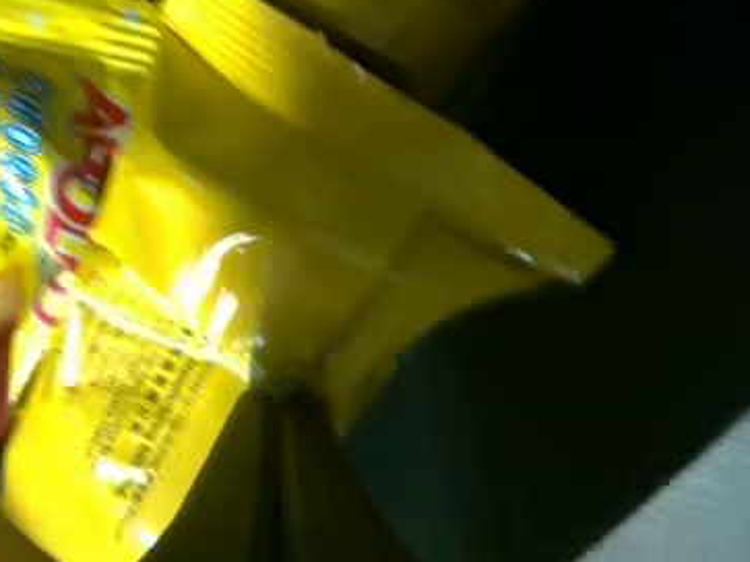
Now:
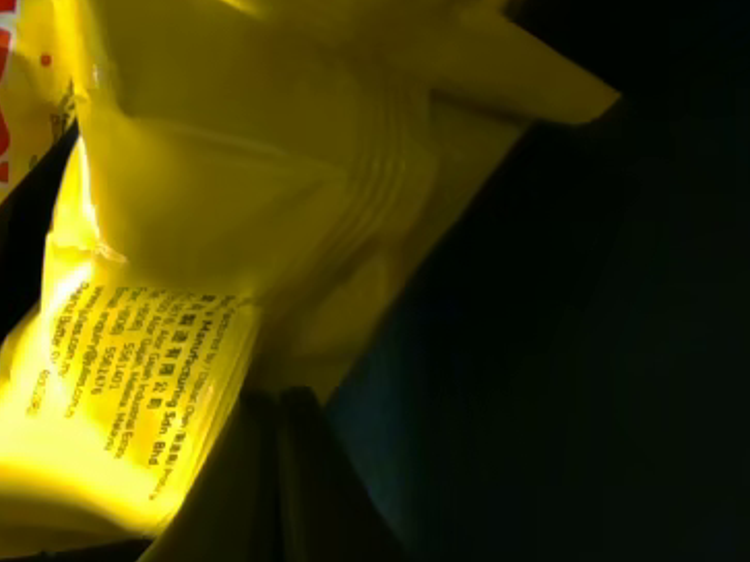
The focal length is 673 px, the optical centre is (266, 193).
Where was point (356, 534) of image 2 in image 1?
on the gripper
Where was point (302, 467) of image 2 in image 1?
on the gripper
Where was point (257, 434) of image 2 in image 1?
on the gripper
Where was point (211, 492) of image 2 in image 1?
on the gripper
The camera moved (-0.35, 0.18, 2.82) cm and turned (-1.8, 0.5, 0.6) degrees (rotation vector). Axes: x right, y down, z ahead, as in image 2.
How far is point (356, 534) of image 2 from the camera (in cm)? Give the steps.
Match in image 1: it moves with the camera, so can't triangulate
Depth by eye ≈ 6.0 cm
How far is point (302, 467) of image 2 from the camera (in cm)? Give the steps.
Match in image 1: it moves with the camera, so can't triangulate
Depth by eye ≈ 7.1 cm
